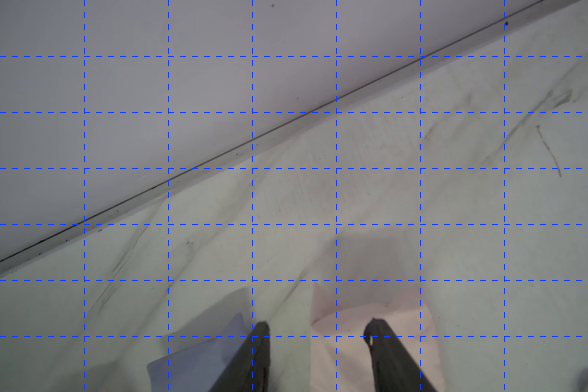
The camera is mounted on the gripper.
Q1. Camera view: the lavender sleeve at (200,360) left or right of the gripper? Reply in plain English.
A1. Left!

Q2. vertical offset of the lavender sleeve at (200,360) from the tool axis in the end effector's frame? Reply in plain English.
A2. Moving 7.4 cm down aligns it.

